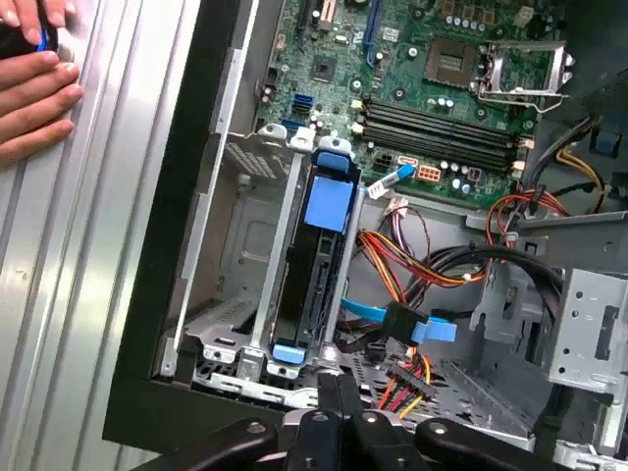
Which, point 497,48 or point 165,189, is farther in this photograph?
point 497,48

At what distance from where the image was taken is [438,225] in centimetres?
35.7

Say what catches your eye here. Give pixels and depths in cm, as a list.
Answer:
- disk (322, 245): 21.3 cm
- drive cage (245, 266): 36.3 cm

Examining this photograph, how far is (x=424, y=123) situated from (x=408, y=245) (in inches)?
4.34

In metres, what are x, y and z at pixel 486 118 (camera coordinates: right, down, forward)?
(0.155, -0.110, 0.346)

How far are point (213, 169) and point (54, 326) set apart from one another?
289 mm

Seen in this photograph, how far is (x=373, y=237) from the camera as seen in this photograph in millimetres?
304

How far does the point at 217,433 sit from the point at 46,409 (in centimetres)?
37.2

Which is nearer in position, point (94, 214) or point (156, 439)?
point (156, 439)

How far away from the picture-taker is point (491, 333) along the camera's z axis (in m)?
0.303

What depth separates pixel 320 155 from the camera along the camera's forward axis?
202mm

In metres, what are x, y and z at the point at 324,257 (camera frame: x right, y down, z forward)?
(0.006, 0.009, 0.211)

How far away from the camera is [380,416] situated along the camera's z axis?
4.52 inches

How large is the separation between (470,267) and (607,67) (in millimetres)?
177

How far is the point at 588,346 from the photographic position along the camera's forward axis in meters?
0.199

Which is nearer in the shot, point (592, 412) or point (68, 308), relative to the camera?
point (592, 412)

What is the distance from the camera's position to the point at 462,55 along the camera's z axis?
1.131ft

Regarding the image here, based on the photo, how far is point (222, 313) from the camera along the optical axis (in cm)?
27.6
